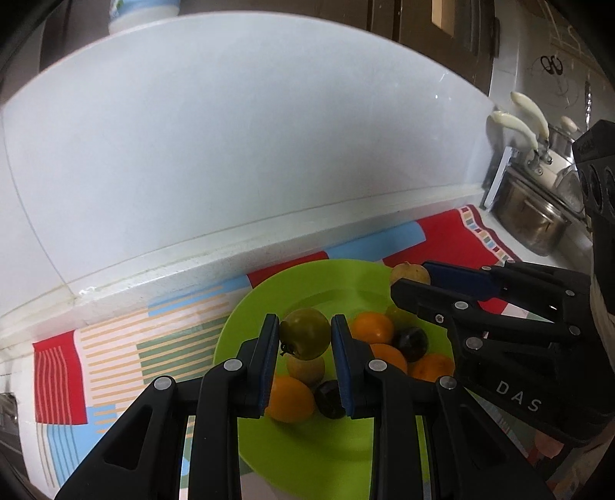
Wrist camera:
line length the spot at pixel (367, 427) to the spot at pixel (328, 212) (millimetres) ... 207
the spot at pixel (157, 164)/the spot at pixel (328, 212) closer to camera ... spot at pixel (157, 164)
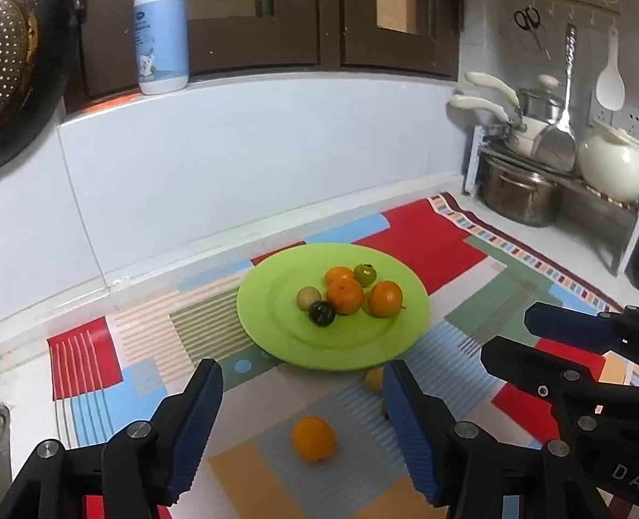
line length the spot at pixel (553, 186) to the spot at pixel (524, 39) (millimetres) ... 349
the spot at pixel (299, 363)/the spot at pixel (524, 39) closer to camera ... spot at pixel (299, 363)
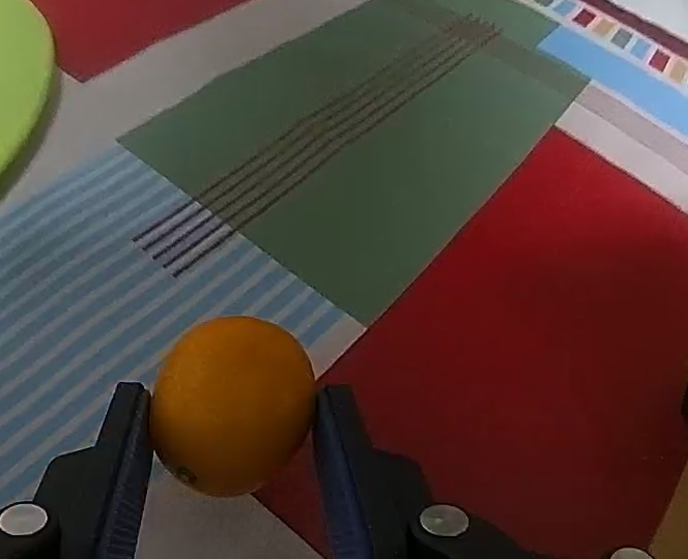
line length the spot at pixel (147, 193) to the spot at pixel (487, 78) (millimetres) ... 155
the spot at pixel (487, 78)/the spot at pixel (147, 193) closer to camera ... spot at pixel (147, 193)
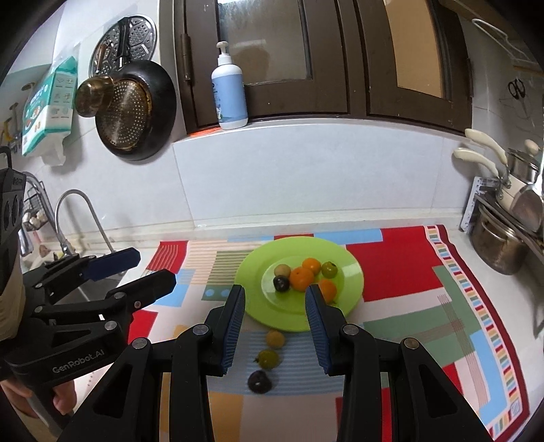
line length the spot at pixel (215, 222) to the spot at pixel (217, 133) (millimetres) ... 203
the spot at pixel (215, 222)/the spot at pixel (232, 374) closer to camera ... spot at pixel (232, 374)
